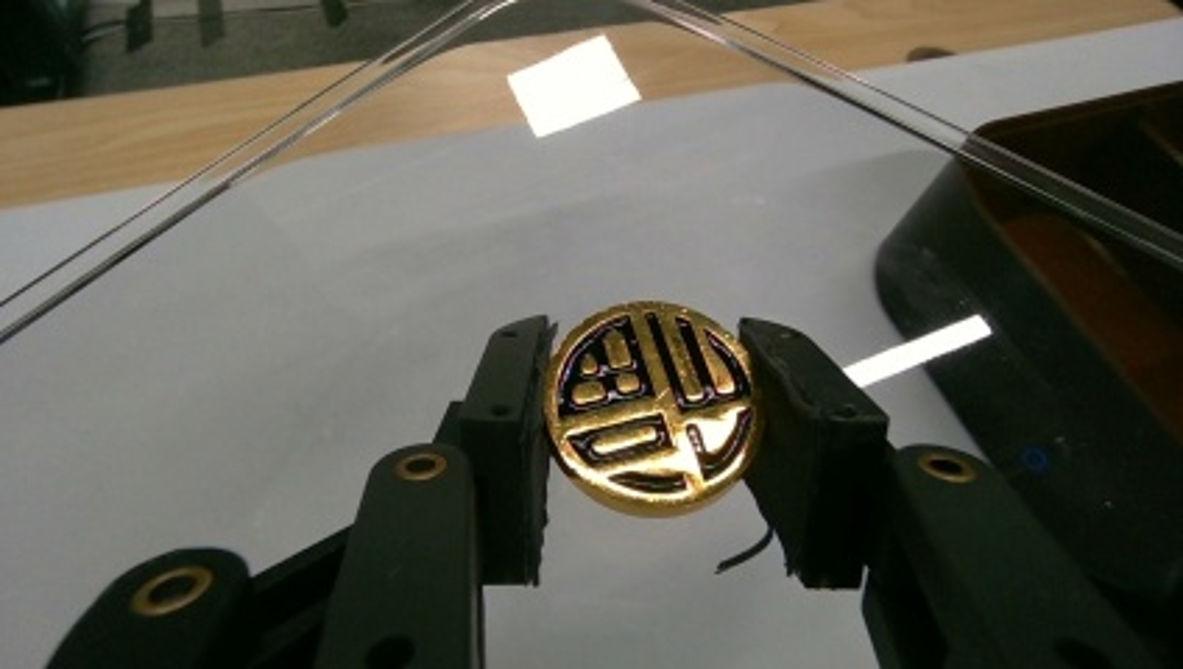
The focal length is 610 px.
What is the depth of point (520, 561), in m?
0.076
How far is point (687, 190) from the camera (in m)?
0.286
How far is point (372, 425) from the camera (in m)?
0.212
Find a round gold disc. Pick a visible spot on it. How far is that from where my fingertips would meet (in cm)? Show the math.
Where the fingertips would meet: pixel (643, 375), depth ≈ 11.4 cm
Round gold disc: pixel (651, 391), depth ≈ 9.0 cm
Forward = object depth - fingertip depth = 9.0 - 11.4 = -2.4 cm
Right of the fingertips ≈ -0.1 cm
Down from the fingertips ≈ 0.1 cm
Distance = √(forward² + right² + down²) = √((-2.4)² + (-0.1)² + 0.1²) = 2.4 cm
